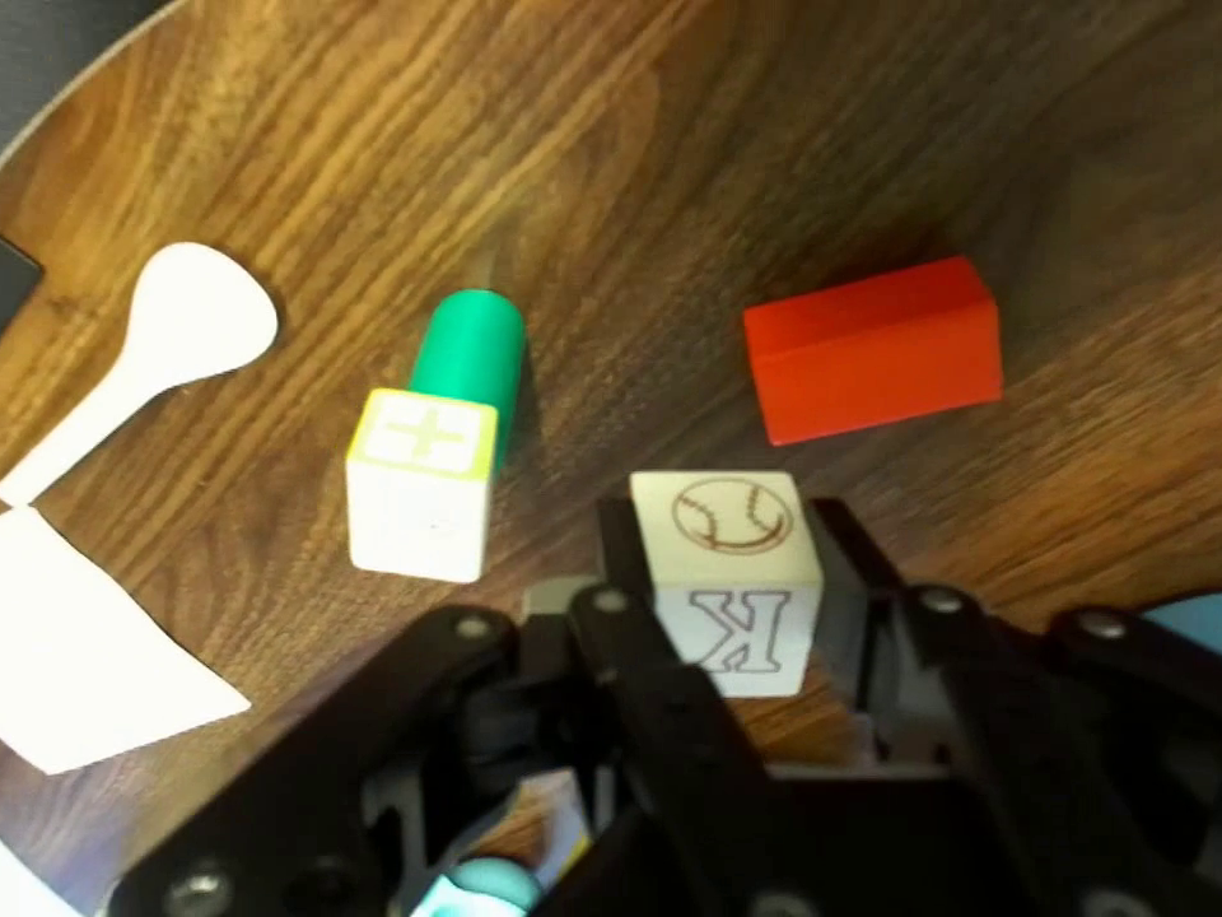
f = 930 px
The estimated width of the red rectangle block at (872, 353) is thirty-nine millimetres.
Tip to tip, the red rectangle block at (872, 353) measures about fifty-nine millimetres.
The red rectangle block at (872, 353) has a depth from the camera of two hundred thirty-four millimetres.
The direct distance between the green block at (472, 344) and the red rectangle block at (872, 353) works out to one hundred one millimetres.
